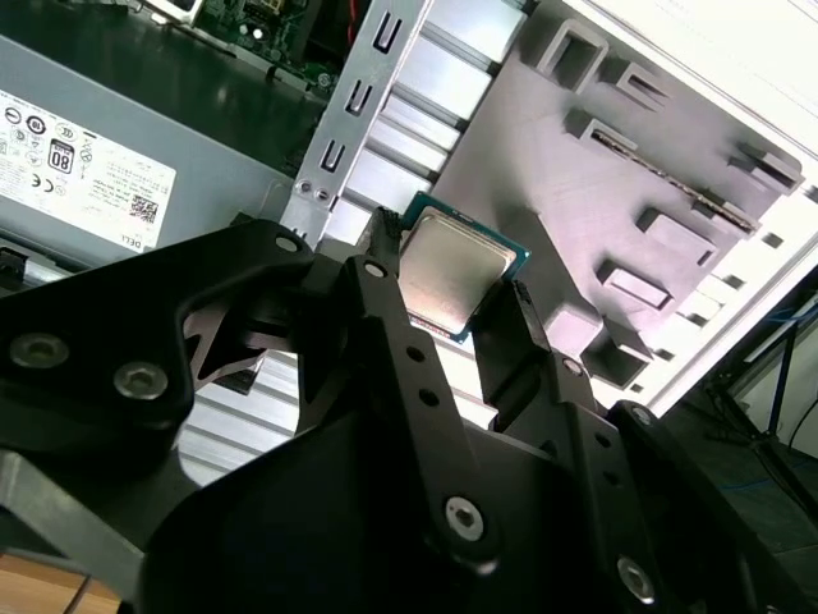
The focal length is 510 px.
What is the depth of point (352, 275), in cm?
11.1
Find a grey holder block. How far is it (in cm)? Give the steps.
Position in the image: (571, 51)
Edges: (545, 37), (596, 71)
Size in pixels = sqrt((596 - 545)^2 + (71 - 37)^2) = 61 px
True size ≈ 3.4 cm
Distance = focal length * true size / size in pixels = 510 * 3.4 / 61 = 28.4 cm
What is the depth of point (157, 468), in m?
0.068
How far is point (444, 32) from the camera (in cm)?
31.0
